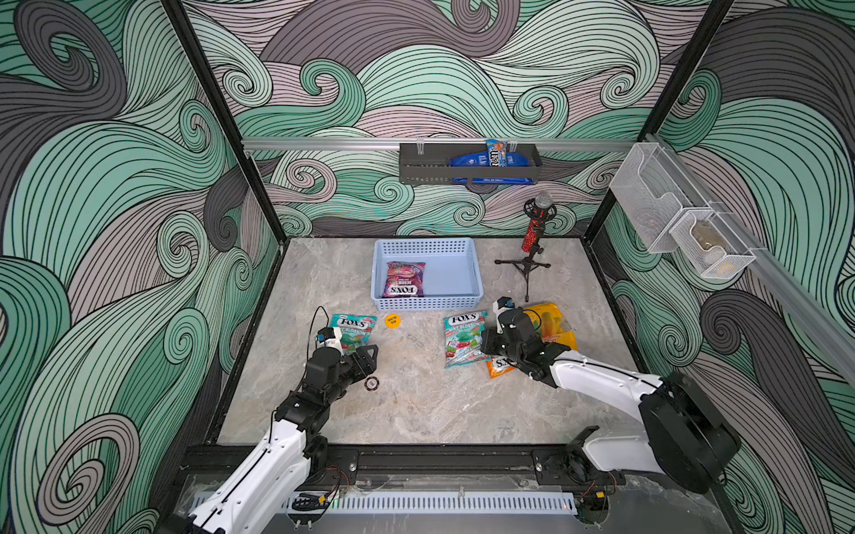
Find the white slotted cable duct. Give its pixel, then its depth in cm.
(289, 503), 70.7 cm
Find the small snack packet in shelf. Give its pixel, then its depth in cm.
(497, 149), 92.4 cm
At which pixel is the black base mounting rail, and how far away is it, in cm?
(388, 467), 76.0 cm
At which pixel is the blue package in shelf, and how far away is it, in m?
(476, 159), 0.949 m
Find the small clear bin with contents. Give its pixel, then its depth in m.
(702, 236), 0.689 m
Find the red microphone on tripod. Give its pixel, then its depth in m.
(538, 210), 0.977 m
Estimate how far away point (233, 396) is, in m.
0.86
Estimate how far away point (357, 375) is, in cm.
74.9
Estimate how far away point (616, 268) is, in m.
1.11
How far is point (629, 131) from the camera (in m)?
0.96
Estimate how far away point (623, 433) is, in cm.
57.0
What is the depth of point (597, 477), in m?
0.63
